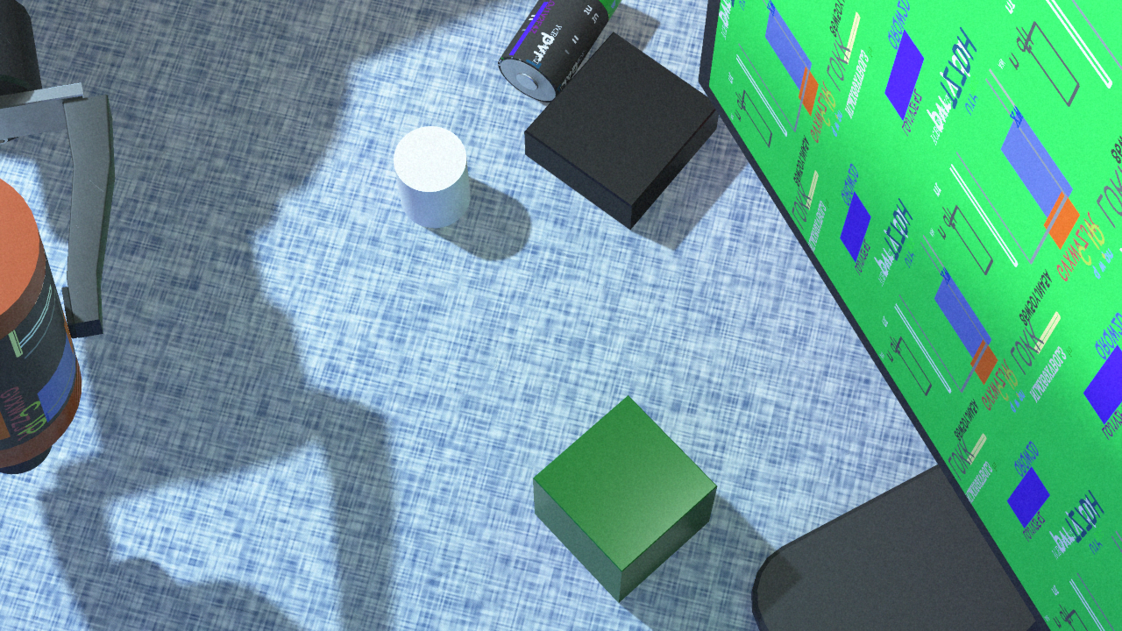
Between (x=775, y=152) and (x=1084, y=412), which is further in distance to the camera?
(x=775, y=152)

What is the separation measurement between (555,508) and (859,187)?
0.195 meters

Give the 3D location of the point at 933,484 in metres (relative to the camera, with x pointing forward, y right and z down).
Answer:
(0.885, 0.161, 0.073)

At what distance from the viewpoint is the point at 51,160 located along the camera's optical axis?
954mm

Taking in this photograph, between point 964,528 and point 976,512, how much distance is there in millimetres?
82

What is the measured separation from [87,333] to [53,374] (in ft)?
0.105

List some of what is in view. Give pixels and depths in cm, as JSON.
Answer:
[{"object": "box", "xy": [621, 130], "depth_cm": 93.1}, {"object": "block", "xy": [623, 498], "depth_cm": 83.8}]

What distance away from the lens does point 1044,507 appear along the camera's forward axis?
28.51 inches

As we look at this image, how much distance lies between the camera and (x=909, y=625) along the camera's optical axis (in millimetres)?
862

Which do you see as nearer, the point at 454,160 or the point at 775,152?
the point at 775,152

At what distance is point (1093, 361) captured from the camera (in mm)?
627

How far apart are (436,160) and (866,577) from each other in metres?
0.261

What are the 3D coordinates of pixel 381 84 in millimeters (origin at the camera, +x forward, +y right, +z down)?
(969, -85, -109)

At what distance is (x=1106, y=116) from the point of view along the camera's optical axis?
546mm

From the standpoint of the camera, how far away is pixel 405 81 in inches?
38.16

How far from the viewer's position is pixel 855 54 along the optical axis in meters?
0.693

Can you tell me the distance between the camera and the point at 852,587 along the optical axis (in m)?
0.869
